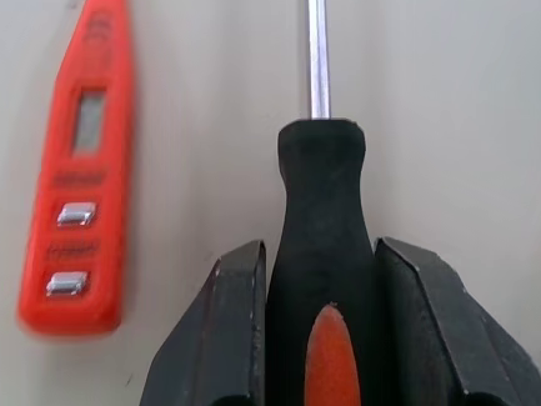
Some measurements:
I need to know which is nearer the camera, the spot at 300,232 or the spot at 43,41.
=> spot at 300,232
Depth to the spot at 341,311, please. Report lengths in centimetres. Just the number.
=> 8.0
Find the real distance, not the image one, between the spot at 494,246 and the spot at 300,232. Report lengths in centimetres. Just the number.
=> 5.1
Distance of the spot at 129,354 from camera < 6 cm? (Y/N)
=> N
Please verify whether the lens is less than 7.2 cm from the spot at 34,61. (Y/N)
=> N
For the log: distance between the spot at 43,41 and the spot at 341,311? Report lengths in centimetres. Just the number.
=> 9.4
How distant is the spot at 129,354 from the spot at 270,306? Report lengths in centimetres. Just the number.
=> 2.9
